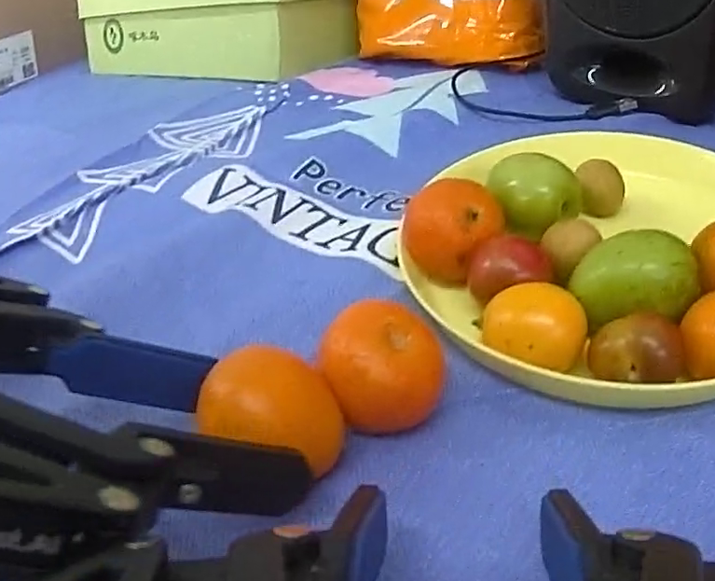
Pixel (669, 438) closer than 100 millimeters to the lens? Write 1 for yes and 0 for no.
0
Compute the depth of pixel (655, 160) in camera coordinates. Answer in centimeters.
32.9 centimeters
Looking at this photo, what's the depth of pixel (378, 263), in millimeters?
301 millimeters
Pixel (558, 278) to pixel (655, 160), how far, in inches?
4.8 inches
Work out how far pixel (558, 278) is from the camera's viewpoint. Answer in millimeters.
258 millimeters
